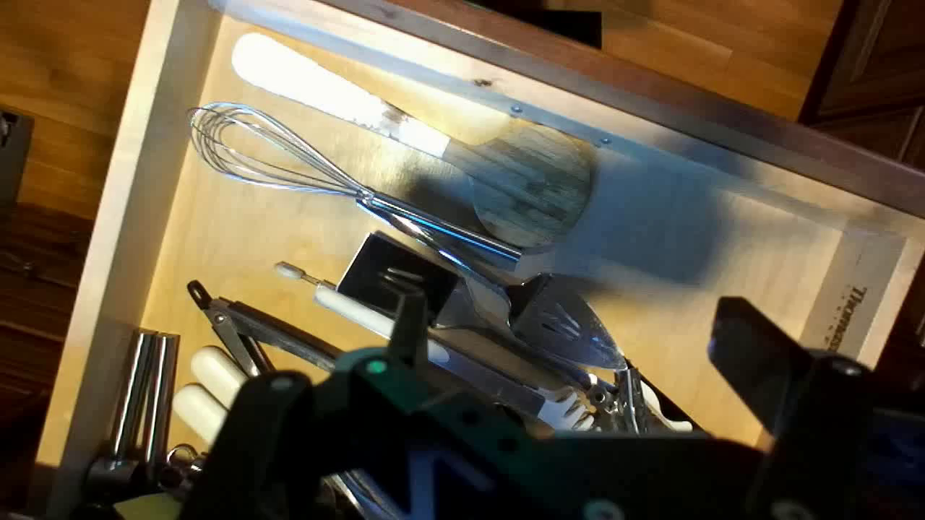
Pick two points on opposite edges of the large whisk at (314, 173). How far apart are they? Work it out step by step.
Physical span ≈ 29.2 cm
Edge pixels: (189, 120), (516, 260)
Span in the image = √((516 - 189)² + (260 - 120)²) = 356 px
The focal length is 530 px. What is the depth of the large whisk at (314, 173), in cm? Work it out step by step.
Distance = focal length × physical span / span in the image = 530 × 29.2 / 356 = 43.5 cm
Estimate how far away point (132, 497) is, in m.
0.45
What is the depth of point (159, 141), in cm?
40.1
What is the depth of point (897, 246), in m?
0.42
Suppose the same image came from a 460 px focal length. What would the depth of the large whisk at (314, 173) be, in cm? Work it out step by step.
Distance = focal length × physical span / span in the image = 460 × 29.2 / 356 = 37.7 cm
